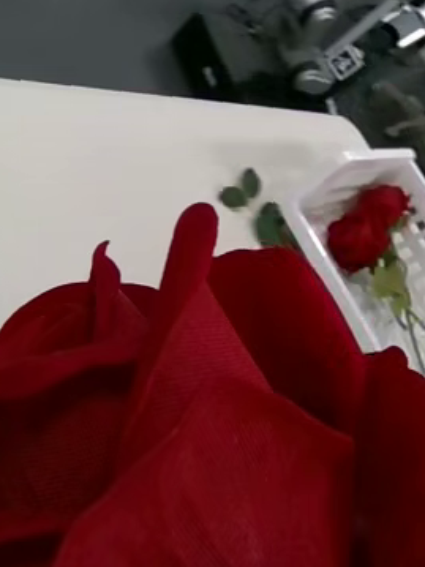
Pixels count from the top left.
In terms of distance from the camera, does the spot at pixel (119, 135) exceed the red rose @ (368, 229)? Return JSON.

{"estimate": false}

